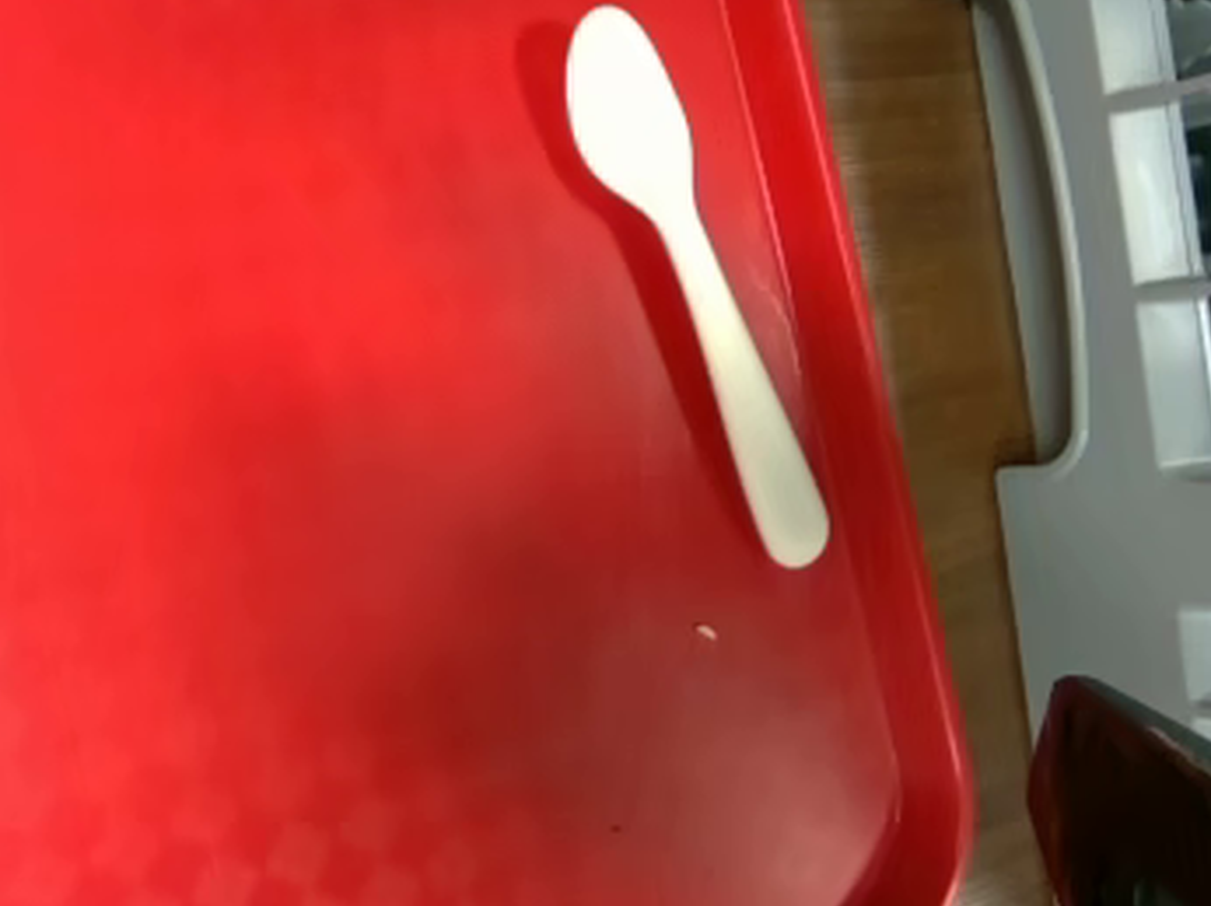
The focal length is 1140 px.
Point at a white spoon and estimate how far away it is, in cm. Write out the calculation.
Pixel: (624, 117)
Endpoints: (589, 15), (789, 564)
Size in the image = √((789 − 589)² + (564 − 15)²) = 584 px
Physical size ≈ 15.6 cm
Depth = focal length × physical size / size in the image = 1140 × 15.6 / 584 = 30.5 cm
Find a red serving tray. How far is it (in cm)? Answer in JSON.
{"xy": [82, 334], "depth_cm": 24.8}
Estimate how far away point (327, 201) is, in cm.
27.2
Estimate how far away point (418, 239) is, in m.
0.280
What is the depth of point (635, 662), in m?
0.298
